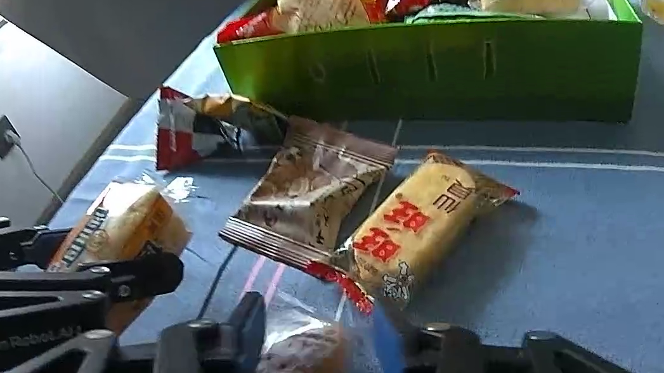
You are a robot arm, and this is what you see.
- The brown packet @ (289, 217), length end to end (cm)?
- 8.5 cm
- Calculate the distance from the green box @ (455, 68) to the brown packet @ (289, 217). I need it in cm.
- 13.0 cm
